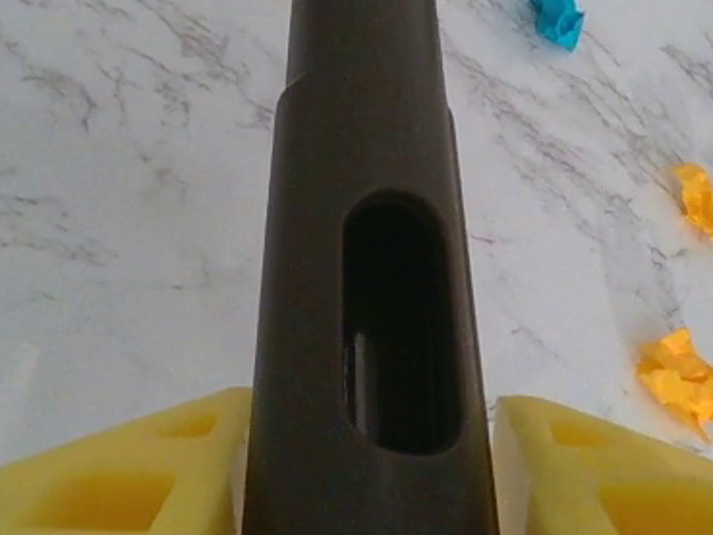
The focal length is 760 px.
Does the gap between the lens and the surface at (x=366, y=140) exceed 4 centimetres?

Yes

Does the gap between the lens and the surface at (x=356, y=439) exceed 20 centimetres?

No

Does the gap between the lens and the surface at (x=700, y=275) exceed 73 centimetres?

No

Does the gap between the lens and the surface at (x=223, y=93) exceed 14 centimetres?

Yes

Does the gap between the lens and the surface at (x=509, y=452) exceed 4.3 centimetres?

Yes

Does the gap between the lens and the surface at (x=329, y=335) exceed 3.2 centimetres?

Yes

